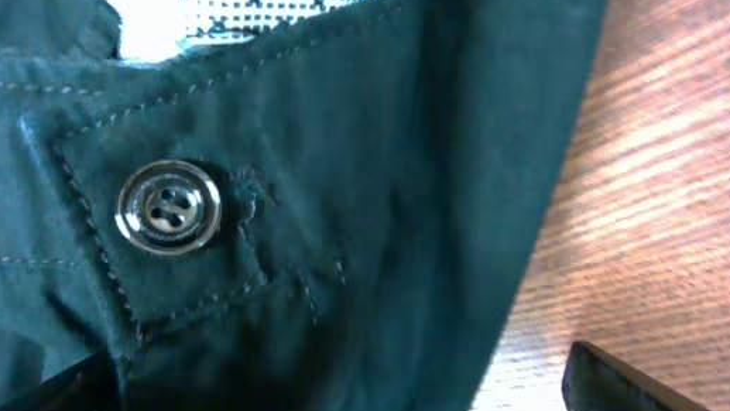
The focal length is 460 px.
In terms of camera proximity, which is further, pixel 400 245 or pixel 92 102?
pixel 400 245

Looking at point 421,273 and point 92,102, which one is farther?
point 421,273

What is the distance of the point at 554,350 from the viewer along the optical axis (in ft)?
0.354

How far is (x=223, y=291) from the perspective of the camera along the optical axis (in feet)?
0.270

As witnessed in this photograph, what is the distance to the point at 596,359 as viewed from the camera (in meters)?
0.084

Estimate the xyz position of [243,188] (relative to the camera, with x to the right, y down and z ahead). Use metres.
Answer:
(-0.022, -0.003, 0.083)

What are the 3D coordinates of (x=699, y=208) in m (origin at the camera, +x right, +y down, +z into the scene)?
(0.069, 0.001, 0.094)

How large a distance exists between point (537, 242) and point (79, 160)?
0.310ft

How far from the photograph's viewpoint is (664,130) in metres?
0.096

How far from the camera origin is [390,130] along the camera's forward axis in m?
0.099

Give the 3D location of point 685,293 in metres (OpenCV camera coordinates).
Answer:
(0.067, 0.018, 0.096)

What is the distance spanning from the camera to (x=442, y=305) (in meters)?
0.111

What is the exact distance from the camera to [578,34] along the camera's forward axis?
97 millimetres

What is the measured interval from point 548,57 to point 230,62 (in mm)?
66

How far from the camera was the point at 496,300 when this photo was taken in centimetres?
10.7

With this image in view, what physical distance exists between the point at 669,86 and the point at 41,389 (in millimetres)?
127

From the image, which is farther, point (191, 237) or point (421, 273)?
point (421, 273)

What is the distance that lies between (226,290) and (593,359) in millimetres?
68

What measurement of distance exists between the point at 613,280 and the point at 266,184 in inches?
3.06

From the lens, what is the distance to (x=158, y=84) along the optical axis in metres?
0.077

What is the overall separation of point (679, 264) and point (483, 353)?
0.046 metres
